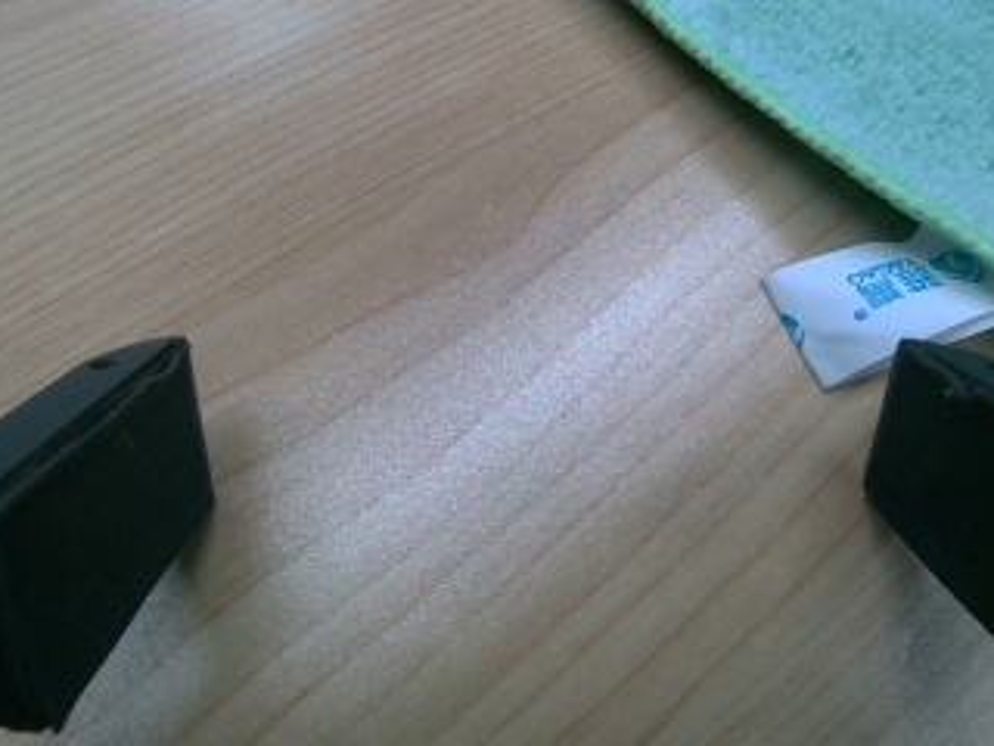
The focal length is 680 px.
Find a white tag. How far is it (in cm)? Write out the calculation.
Pixel: (874, 293)
Edges: (791, 333), (982, 266)
Apparent span = √((982 − 791)² + (333 − 266)²) = 202 px
Physical span ≈ 3.3 cm
Distance = focal length × physical span ÷ apparent span = 680 × 3.3 ÷ 202 = 11.1 cm
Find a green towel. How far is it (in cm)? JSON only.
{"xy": [976, 101], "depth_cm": 12.0}
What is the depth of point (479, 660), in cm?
8.8
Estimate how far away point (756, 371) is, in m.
0.104
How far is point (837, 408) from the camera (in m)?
0.102
